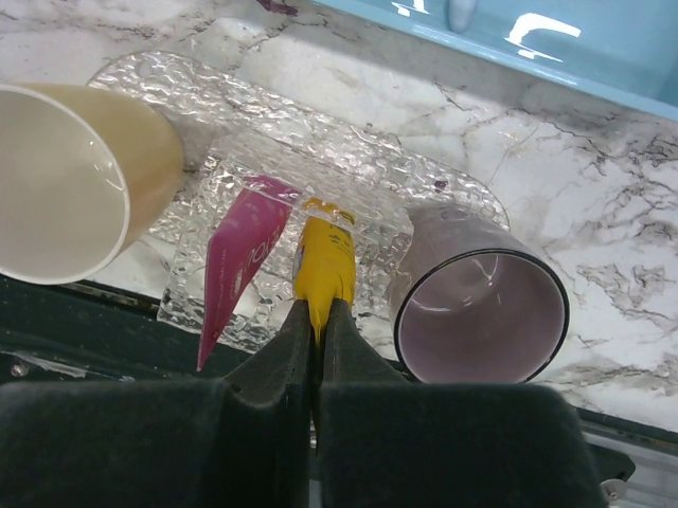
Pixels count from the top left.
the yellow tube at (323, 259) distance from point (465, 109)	16 cm
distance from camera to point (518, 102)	25 cm
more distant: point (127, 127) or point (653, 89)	point (653, 89)
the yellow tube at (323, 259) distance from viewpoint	15 cm
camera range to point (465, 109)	25 cm
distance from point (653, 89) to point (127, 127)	29 cm
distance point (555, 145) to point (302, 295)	21 cm
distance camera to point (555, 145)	26 cm
